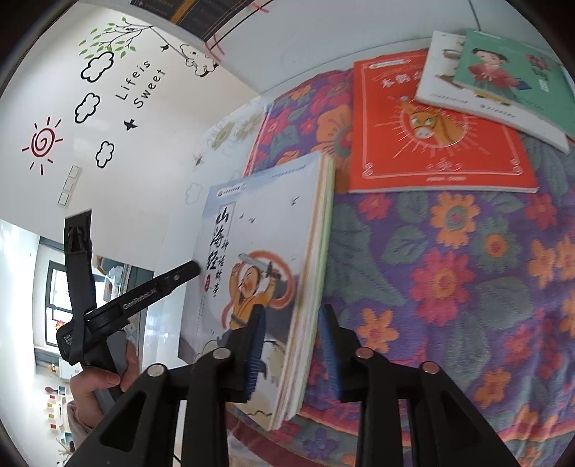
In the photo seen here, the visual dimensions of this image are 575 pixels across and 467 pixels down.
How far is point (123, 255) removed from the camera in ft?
3.605

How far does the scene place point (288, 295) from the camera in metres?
0.153

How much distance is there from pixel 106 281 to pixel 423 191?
1.815 meters

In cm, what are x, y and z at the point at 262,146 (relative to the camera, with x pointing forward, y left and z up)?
(29.4, 3.9, 15.6)

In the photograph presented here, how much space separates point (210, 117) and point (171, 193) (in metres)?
0.712

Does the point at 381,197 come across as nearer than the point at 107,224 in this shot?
Yes

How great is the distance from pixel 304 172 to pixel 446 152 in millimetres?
121

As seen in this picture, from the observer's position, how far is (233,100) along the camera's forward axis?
1.570 meters

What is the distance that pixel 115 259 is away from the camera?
3.481 feet

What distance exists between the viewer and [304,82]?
294 mm

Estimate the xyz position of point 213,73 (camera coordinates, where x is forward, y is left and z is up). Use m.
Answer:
(1.367, 0.663, 1.568)

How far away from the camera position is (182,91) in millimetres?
1212

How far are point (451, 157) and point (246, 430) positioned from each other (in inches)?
11.87

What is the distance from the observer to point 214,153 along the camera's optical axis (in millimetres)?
461

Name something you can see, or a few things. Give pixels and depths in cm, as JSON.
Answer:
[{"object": "floral cloth", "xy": [449, 273], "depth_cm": 11.8}]

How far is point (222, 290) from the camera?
20.5 cm

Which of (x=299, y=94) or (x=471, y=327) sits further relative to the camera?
(x=299, y=94)

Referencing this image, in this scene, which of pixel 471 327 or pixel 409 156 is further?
pixel 409 156
